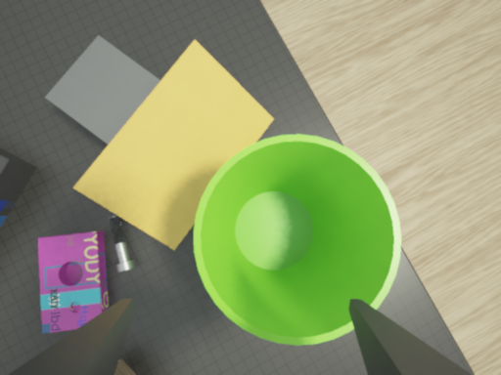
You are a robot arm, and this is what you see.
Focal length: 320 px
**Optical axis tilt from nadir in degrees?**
6 deg.

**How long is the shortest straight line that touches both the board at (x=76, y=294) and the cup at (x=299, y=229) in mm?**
89 millimetres.

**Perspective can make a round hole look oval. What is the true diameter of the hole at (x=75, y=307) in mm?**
7 millimetres.

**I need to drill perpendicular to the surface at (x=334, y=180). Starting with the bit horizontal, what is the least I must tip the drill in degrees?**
8 deg.

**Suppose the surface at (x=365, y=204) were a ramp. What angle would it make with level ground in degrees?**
82 deg.

